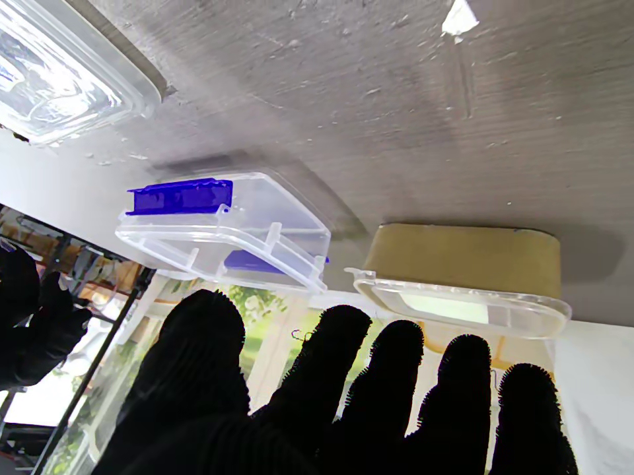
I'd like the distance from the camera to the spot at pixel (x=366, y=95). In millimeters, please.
194

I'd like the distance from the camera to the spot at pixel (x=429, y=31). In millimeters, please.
149

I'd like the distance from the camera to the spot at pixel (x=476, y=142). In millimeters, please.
197

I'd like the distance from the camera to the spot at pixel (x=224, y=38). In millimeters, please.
190

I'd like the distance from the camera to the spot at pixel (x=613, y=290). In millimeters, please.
302

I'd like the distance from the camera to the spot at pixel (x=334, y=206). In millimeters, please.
330

